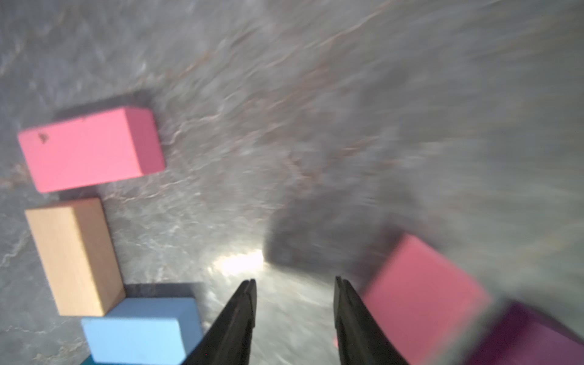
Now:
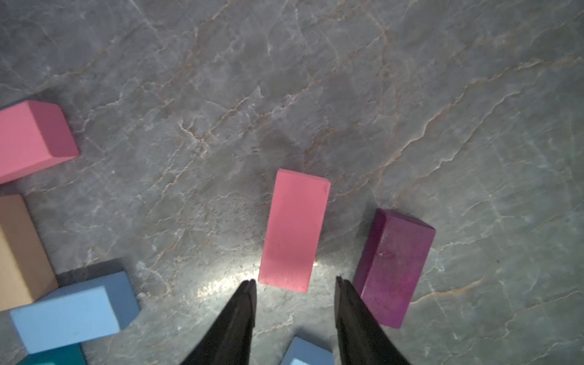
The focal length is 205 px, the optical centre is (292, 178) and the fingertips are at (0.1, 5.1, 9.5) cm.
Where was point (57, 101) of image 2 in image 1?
[149, 106]
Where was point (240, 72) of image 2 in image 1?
[371, 104]
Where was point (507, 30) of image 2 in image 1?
out of view
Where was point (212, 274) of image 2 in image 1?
[287, 322]
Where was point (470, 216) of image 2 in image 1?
out of view
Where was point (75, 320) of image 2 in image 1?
[143, 343]
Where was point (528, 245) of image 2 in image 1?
out of view
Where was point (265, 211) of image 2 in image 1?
[366, 272]
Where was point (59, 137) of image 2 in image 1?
[150, 150]
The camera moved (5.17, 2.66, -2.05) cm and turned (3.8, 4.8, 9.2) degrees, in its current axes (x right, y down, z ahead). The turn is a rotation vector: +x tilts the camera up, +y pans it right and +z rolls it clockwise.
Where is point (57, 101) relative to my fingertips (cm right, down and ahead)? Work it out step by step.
Match in image 1: (149, 106)
Lens distortion: small
With the camera's turn undone = (149, 106) rotated by (-3.8, -4.8, -9.2) degrees = (115, 143)
Disparity in x = 115 - 57 = 58 px
Pixels from centre = 115 - 292 = -177 px
Depth = (focal length * move right - pixels from centre * move ahead) / disparity = (205 * 5.17 - (-177) * (-2.05)) / 58 = (1059.85 - 362.85) / 58 = 697 / 58 = 12.0 cm
Right of the camera ≈ -13.8 cm
Down from the camera ≈ -4.2 cm
Offset = (right, down, depth) - fingertips = (-13.8, -4.2, 12.0) - (0.1, 5.1, 9.5) = (-13.9, -9.3, 2.5) cm
Between the fingers? no
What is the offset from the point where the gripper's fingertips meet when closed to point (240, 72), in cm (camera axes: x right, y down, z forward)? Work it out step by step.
Match in image 1: (371, 104)
Lens distortion: small
With the camera's turn undone = (371, 104) rotated by (-3.8, -4.8, -9.2) degrees = (339, 111)
Disparity in x = 339 - 240 = 99 px
Pixels from centre = 339 - 292 = 47 px
Depth = (focal length * move right - pixels from centre * move ahead) / disparity = (205 * 5.17 - 47 * (-2.05)) / 99 = (1059.85 - (-96.35)) / 99 = 1156.2 / 99 = 11.7 cm
Right of the camera ≈ -3.0 cm
Down from the camera ≈ -5.6 cm
Offset = (right, down, depth) - fingertips = (-3.0, -5.6, 11.7) - (0.1, 5.1, 9.5) = (-3.1, -10.7, 2.2) cm
Between the fingers? no
